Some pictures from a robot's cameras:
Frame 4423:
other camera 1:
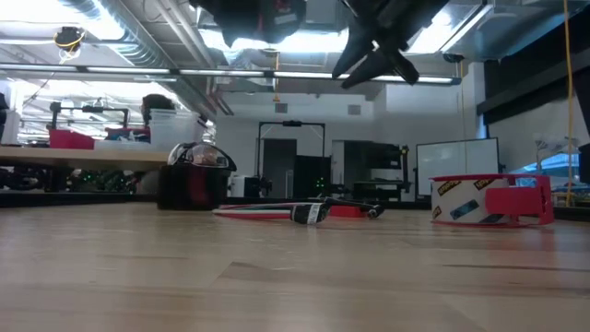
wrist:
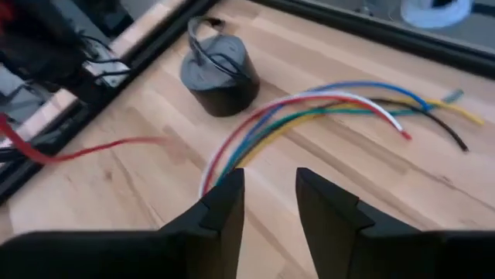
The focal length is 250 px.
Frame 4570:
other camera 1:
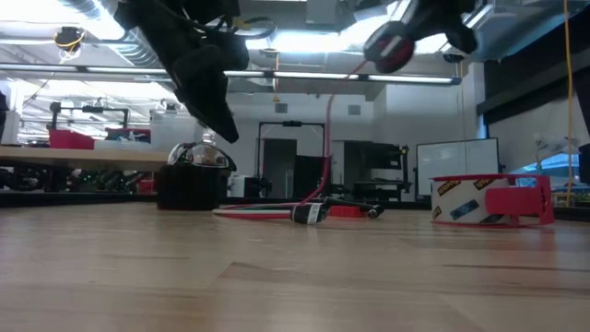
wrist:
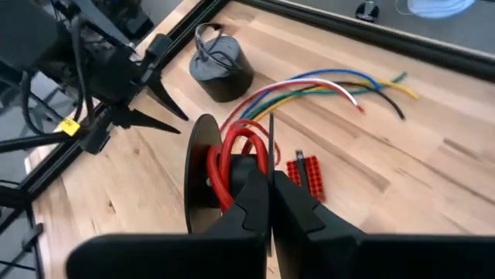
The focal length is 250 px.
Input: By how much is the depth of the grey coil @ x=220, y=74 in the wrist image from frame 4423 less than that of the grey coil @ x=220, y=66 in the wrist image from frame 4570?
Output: 9.8 centimeters
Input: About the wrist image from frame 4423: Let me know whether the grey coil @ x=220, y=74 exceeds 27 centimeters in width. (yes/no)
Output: no
